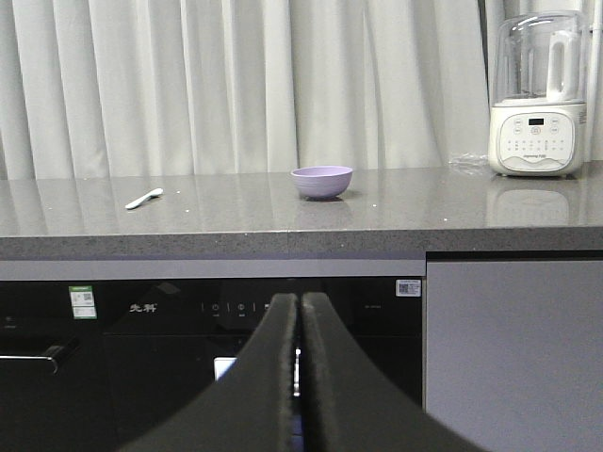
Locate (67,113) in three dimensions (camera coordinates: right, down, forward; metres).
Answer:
(-0.719, -0.301, 1.453)

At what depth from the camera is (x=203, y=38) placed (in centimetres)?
135.6

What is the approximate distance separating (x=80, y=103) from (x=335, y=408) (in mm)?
1571

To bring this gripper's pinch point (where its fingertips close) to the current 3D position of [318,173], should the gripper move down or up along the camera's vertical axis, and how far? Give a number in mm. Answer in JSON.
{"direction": "up", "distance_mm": 115}

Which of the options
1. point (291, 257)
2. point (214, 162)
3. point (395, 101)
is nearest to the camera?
point (291, 257)

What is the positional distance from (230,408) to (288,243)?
28.05 inches

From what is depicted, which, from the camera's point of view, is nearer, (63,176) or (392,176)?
(392,176)

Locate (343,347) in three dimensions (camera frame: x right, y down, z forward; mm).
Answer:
(8, 26, 89)

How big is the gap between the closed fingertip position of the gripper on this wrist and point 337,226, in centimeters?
67.6

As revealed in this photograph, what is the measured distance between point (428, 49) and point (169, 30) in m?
0.742

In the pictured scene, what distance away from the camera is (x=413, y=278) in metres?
0.789

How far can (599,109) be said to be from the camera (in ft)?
4.123

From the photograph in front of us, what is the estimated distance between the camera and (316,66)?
135.7cm

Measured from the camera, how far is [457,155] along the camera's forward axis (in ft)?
4.462

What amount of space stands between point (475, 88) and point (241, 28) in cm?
67.8

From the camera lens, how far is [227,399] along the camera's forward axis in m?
0.071

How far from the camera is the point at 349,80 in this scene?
1328 mm

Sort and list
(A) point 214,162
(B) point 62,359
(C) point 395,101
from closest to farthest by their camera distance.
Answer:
(B) point 62,359, (C) point 395,101, (A) point 214,162

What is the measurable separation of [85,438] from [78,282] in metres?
0.336

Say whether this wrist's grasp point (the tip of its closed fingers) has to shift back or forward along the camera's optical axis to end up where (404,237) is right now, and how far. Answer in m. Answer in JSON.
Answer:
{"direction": "forward", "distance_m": 0.637}

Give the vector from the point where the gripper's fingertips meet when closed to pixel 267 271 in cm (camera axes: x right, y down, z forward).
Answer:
(-5.7, 7.7, 69.0)

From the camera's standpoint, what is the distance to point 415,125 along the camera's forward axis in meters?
1.337

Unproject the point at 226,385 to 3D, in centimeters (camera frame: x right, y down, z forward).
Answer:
(-1.2, 2.8, 7.5)

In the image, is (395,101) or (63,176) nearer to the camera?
(395,101)

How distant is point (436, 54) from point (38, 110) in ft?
4.002

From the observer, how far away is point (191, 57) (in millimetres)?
1353

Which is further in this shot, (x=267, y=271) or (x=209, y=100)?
(x=209, y=100)
